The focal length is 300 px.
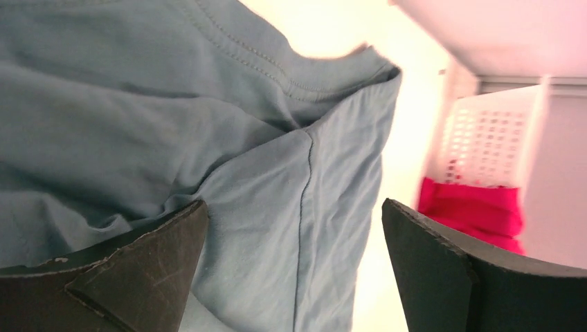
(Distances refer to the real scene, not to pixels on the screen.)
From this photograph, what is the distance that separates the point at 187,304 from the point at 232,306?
0.104ft

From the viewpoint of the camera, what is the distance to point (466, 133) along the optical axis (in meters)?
0.462

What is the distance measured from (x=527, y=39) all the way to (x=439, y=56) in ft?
0.345

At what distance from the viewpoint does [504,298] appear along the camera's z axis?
0.200ft

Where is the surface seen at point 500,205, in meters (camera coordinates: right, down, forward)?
(0.293, 0.054, 0.420)

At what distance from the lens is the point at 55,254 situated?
0.117 m

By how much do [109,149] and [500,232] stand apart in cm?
46.8

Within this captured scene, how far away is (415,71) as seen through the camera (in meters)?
0.347

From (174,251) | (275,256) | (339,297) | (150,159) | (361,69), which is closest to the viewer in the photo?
(174,251)

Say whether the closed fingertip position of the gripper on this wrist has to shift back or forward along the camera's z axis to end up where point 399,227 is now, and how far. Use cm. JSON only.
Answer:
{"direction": "back", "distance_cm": 2.7}

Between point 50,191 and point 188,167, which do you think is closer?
point 50,191

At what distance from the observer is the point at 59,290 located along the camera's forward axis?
58 mm

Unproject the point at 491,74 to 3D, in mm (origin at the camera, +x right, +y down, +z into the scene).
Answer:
(342, -160, 513)

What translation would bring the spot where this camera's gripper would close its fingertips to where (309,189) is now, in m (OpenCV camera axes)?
(0.012, -0.002, 0.074)

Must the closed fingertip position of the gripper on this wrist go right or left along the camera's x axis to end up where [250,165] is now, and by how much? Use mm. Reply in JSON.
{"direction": "left", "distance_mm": 24}

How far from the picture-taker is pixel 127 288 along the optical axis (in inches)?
3.21

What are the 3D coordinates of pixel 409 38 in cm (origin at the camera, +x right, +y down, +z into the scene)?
(12.4, -13.9, 32.2)

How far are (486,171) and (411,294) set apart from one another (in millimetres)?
417

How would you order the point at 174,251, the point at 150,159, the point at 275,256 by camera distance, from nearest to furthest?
the point at 174,251
the point at 150,159
the point at 275,256

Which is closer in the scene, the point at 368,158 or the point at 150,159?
the point at 150,159

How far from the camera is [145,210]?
0.463 feet

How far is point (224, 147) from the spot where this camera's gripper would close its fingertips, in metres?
0.053

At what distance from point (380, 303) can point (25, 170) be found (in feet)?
1.296

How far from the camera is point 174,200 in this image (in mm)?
150

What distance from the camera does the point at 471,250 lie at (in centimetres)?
8.1

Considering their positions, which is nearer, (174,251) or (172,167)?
(174,251)
